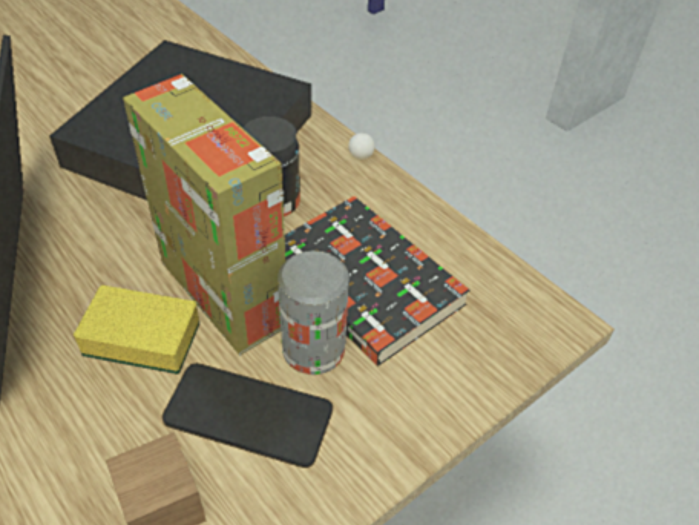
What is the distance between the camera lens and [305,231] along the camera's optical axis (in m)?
0.850

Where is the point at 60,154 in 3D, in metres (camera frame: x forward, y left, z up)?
(0.926, 0.371, 0.139)

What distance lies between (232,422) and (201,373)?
0.067 metres

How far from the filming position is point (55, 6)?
1.224 meters

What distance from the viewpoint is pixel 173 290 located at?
815 mm

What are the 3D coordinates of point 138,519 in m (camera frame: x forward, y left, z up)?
(0.577, 0.170, -0.208)

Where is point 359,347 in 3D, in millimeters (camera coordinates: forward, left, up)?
(769, -10, -90)

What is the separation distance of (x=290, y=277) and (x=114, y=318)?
8.00 inches

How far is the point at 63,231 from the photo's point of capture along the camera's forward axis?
2.859 ft

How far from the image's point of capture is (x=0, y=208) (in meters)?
0.706

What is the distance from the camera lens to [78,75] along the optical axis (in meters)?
1.091

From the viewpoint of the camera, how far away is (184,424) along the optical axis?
0.692 m

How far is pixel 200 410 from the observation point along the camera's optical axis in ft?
2.306

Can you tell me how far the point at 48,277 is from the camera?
2.695ft

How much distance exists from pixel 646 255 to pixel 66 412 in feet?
5.394
